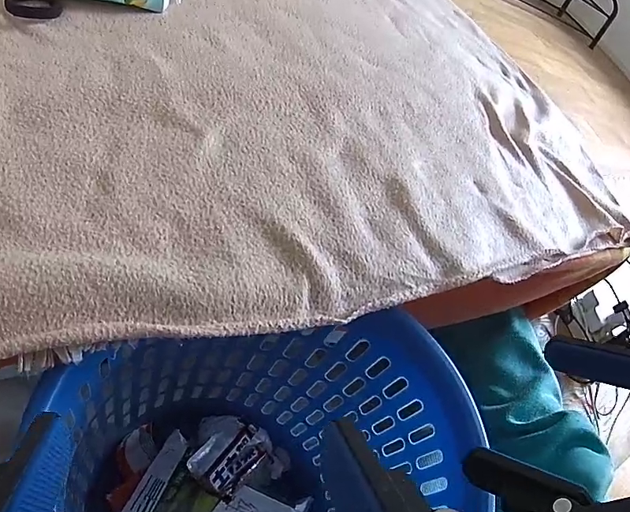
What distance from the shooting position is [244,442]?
0.359m

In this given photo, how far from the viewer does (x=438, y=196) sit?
0.846 ft

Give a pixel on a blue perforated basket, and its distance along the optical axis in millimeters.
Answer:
[426, 432], 276 millimeters

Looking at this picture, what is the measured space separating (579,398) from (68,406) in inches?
28.95

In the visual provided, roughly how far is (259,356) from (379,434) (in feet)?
0.326

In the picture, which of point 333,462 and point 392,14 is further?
point 392,14

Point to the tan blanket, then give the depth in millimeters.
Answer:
(72,156), 178 millimeters

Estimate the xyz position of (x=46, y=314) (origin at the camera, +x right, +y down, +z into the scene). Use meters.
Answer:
(-0.084, 0.018, 0.137)

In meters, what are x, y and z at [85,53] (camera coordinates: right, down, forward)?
(-0.110, -0.107, 0.212)

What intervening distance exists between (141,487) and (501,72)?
49.5 centimetres

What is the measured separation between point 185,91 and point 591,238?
298mm

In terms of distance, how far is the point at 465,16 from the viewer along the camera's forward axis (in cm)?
49.8

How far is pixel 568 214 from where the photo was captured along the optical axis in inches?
13.12

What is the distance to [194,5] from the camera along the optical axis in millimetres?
275

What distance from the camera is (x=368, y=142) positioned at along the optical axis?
258 mm

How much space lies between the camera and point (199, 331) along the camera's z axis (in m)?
0.161

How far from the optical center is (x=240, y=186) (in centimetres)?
20.3

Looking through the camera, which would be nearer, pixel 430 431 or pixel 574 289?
pixel 430 431

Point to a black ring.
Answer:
(31,7)

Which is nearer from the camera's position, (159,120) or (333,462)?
(333,462)

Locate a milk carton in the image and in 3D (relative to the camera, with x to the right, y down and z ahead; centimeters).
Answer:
[213, 511], at (-7.0, 19.5, 32.9)
